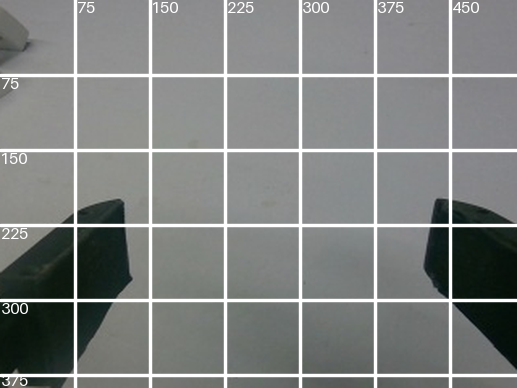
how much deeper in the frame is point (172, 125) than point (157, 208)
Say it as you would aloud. four centimetres
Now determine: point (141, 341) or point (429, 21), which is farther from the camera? point (429, 21)
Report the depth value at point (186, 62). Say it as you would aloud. twenty-five centimetres
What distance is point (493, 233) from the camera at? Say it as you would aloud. eight centimetres
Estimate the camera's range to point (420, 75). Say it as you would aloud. twenty-two centimetres
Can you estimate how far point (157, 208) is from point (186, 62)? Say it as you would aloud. thirteen centimetres
